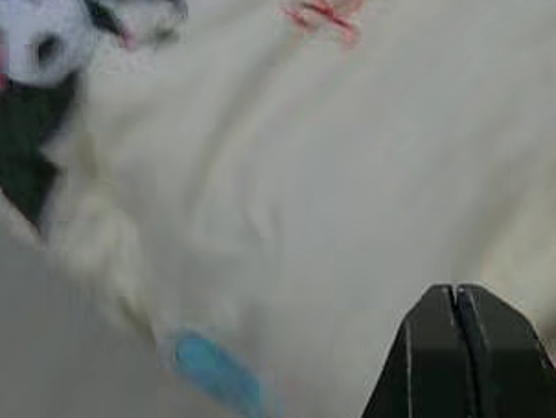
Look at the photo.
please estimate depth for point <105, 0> 458 mm
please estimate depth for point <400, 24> 393 mm
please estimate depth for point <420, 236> 335 mm
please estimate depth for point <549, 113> 339 mm
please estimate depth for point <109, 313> 470 mm
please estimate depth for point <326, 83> 391 mm
